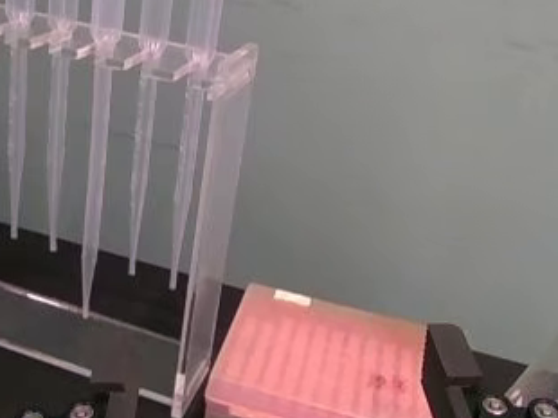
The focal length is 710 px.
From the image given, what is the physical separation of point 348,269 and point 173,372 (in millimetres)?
443

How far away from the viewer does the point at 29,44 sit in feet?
1.027

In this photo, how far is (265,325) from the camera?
0.367 m

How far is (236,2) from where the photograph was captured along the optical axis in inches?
27.40

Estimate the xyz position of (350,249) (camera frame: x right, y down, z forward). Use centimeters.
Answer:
(7.8, 4.3, 80.8)

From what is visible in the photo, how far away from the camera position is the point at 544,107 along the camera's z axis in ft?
2.266

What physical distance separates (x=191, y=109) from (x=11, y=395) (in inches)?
6.94

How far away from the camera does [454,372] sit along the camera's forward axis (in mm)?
158

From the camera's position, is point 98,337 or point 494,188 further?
point 494,188

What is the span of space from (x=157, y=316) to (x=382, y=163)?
0.371 metres

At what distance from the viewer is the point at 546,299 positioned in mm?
792

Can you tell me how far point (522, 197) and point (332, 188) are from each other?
0.193 meters

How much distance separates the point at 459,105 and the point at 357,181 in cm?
13.4

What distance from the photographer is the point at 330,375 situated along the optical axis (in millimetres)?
342

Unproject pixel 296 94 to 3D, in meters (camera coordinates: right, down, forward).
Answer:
(0.017, -0.119, 0.732)

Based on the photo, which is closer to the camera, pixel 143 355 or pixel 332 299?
pixel 143 355

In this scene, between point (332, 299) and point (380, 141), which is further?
point (332, 299)

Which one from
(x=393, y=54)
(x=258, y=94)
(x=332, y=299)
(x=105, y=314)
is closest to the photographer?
(x=105, y=314)

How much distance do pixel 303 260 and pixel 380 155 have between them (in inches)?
6.22

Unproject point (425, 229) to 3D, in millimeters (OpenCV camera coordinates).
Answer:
(156, 20, 779)

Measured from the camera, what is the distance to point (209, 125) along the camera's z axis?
0.318m

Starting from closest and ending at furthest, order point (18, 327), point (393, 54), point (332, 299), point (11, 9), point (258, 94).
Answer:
point (11, 9)
point (18, 327)
point (393, 54)
point (258, 94)
point (332, 299)

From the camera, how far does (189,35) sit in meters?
0.307
